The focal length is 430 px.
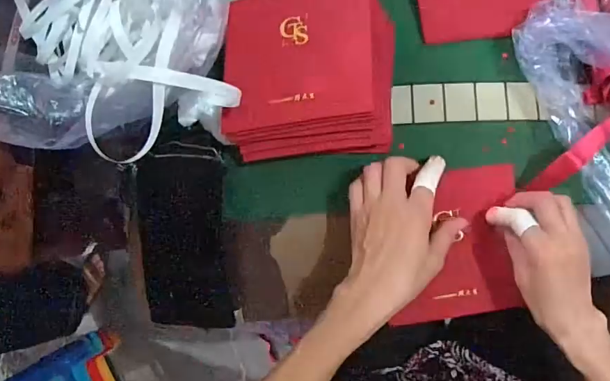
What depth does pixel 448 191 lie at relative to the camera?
1.289 ft

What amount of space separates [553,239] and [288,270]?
0.852ft

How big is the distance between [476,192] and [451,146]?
0.051m

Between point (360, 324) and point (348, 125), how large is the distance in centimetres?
16.6

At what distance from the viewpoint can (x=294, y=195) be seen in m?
0.436

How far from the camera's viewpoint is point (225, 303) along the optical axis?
0.460 meters

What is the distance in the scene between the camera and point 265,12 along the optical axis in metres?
0.391

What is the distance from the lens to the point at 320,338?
0.340 m

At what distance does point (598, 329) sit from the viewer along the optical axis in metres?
0.288

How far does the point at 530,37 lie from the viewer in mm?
352

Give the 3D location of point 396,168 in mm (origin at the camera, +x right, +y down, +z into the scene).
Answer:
(78, -20, 363)

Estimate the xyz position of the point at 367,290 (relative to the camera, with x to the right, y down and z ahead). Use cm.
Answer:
(5.0, 8.1, 33.8)

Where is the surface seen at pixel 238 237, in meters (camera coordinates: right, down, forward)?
(-0.072, 0.048, 0.456)

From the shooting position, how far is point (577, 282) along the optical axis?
0.296m

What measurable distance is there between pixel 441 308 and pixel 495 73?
0.244 m

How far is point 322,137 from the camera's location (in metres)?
0.373
